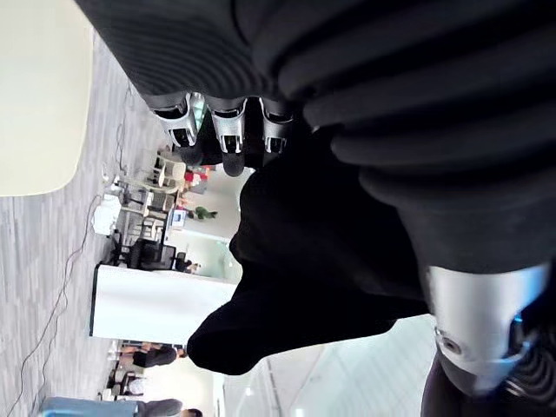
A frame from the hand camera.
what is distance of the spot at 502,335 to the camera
The camera sees the spot at 502,335 at a depth of 90mm.
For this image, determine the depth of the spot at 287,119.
The spot at 287,119 has a depth from the camera of 133mm.
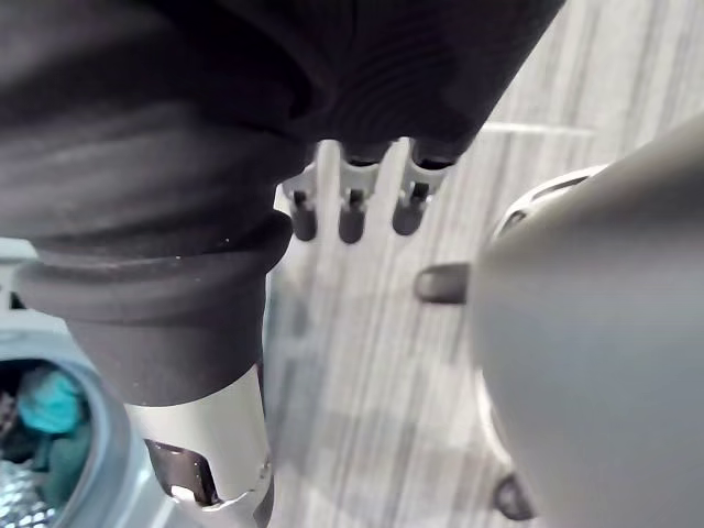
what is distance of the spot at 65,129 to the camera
The camera sees the spot at 65,129 at a depth of 37mm.
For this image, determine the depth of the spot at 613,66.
The spot at 613,66 has a depth from the camera of 543mm.
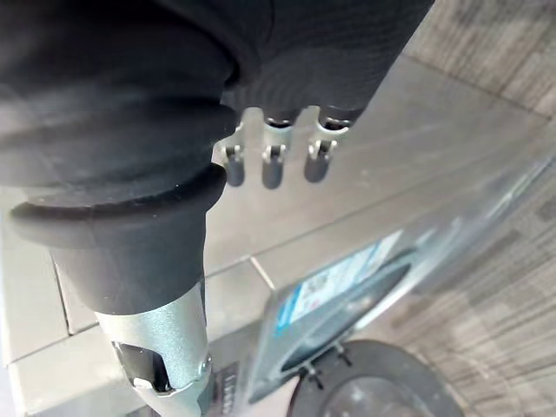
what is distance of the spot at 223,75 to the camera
The camera sees the spot at 223,75 at a depth of 55mm.
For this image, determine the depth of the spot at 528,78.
The spot at 528,78 has a depth from the camera of 509mm.
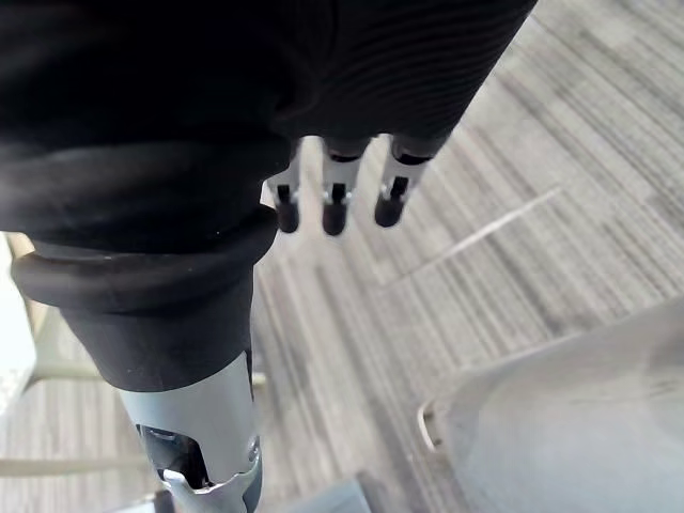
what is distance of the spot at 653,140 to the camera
The camera sees the spot at 653,140 at a depth of 477mm.
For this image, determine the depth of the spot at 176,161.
The spot at 176,161 has a depth from the camera of 44mm.
